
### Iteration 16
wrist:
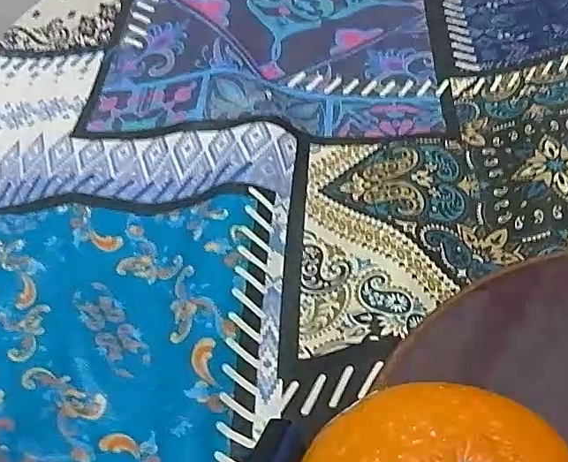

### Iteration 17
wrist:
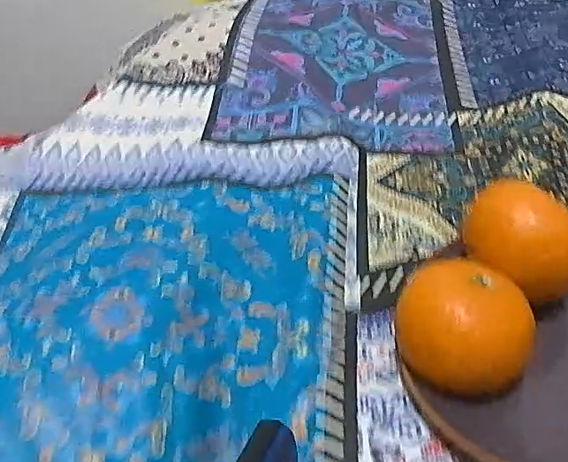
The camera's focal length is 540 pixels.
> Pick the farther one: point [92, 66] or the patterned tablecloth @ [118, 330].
Point [92, 66] is the farther one.
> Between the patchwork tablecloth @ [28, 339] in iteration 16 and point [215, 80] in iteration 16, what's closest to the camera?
The patchwork tablecloth @ [28, 339] in iteration 16, it seems.
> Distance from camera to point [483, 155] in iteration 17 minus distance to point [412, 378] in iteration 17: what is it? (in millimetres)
by 157 millimetres
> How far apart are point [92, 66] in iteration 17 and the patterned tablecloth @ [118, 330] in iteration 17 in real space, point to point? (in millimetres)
Just about 1197 millimetres.
